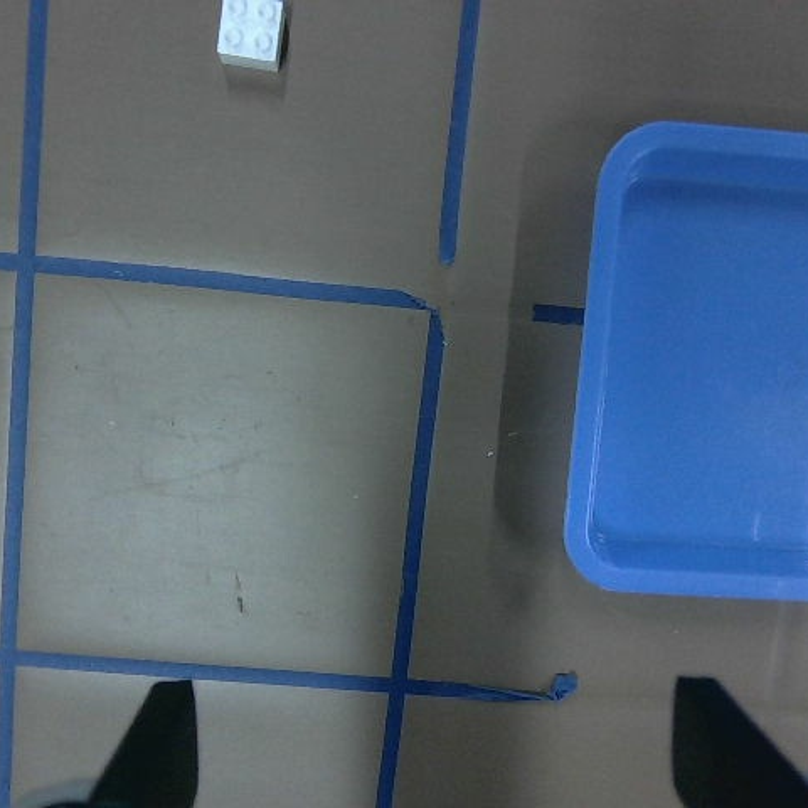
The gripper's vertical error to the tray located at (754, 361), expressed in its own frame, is 5 centimetres up.
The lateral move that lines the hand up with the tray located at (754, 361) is 21 centimetres to the right.
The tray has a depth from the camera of 47 centimetres.
